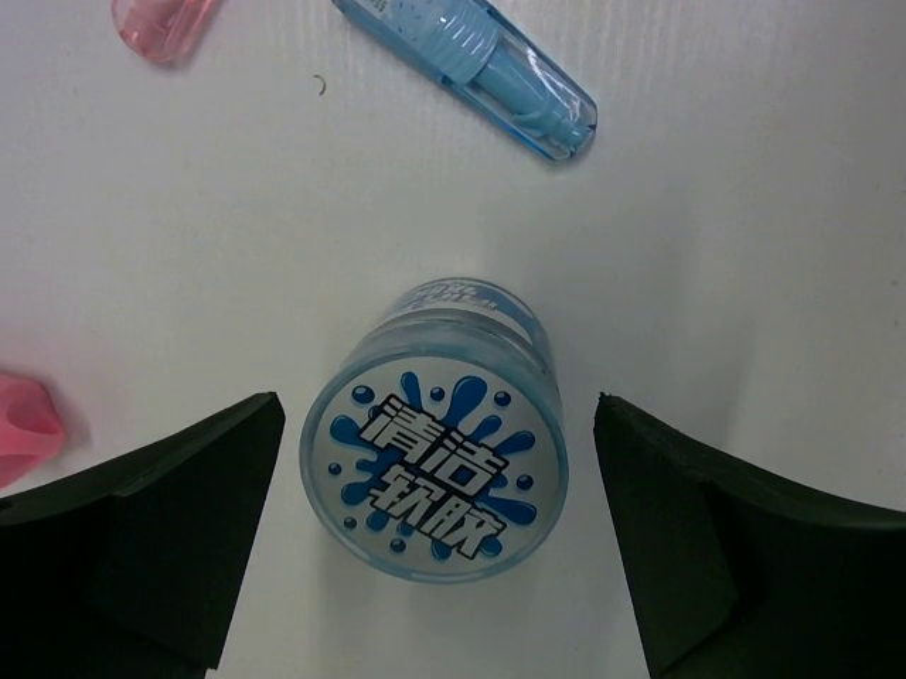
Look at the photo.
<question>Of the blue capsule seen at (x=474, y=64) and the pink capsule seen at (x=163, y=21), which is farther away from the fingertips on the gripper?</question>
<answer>The pink capsule</answer>
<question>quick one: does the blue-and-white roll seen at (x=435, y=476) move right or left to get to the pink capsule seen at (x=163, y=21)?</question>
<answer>Left</answer>
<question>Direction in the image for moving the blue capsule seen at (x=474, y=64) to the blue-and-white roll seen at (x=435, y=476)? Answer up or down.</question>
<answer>Down</answer>
